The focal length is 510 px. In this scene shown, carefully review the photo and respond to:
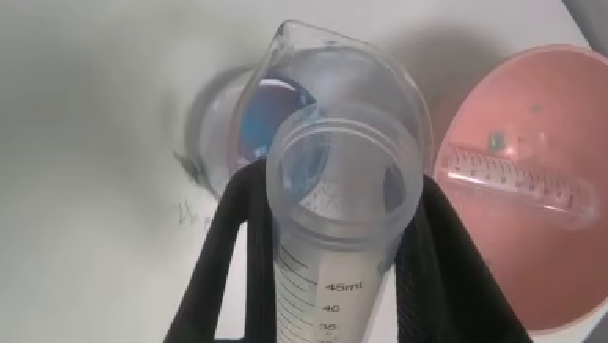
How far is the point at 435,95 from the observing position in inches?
12.54

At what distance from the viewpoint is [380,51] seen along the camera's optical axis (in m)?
0.304

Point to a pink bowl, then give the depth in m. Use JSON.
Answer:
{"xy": [607, 151], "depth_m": 0.307}

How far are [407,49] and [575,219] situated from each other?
14.6 cm

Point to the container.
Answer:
[332,88]

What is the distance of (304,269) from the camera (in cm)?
10.9

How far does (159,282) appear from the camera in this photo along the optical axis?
27.1 centimetres

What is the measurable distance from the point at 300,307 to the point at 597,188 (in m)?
0.265

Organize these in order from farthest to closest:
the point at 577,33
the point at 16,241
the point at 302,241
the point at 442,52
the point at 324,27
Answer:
1. the point at 577,33
2. the point at 442,52
3. the point at 324,27
4. the point at 16,241
5. the point at 302,241

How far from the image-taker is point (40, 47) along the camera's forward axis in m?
0.242

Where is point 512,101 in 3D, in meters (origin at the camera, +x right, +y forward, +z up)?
(0.125, 0.313, 0.042)

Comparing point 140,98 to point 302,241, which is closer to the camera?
point 302,241

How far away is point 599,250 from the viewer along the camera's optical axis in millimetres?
304

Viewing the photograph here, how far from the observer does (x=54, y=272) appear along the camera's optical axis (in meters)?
0.252

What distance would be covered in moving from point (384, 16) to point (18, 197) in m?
0.220

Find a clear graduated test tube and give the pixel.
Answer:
(324, 285)

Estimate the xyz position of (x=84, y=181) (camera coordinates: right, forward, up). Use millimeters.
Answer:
(-111, 254, -5)

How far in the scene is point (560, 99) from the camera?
30.5cm

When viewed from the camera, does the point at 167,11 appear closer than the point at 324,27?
Yes
